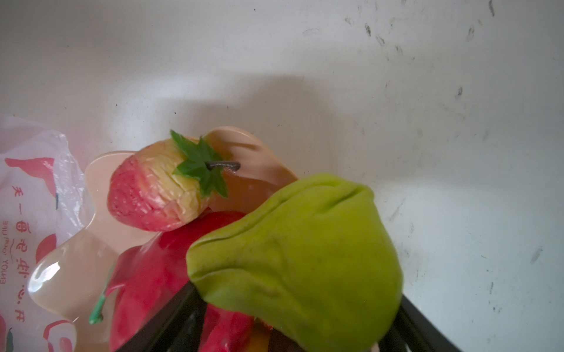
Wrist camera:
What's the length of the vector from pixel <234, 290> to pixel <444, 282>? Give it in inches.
Roughly 7.6 inches.
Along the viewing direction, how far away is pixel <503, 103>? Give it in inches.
Roughly 6.4 inches.
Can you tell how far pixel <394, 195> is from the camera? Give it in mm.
Roughly 175 millimeters.
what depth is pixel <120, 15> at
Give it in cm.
Roughly 19.6 centimeters.
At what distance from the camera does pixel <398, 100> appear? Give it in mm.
Roughly 172 millimeters.
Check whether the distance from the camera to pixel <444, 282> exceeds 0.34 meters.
No.
